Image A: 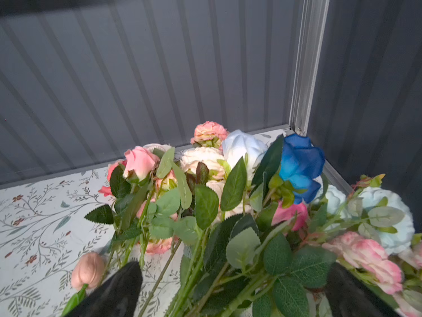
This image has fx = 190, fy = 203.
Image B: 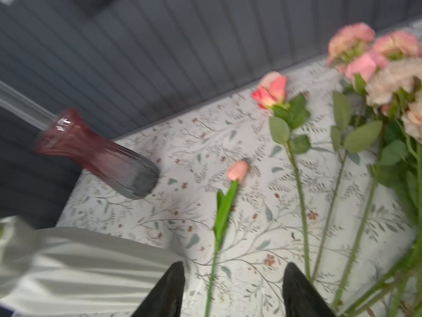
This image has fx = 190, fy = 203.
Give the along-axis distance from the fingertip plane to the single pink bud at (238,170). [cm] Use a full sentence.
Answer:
The approach depth from the fingertips to the single pink bud at (238,170) is about 25.1 cm.
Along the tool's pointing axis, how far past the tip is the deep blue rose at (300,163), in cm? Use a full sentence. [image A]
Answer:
Counting only the direction the gripper points, the deep blue rose at (300,163) is ahead of the jaw tips by 10.5 cm.
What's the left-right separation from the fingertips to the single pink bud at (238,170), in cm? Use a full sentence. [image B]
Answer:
Measured sideways from the fingers, the position of the single pink bud at (238,170) is 1.2 cm right.
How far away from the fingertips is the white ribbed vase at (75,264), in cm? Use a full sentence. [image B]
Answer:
From the end effector fingertips to the white ribbed vase at (75,264) it is 18.7 cm.
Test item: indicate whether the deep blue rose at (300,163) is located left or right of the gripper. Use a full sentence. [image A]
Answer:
Relative to the gripper, the deep blue rose at (300,163) is on the right.
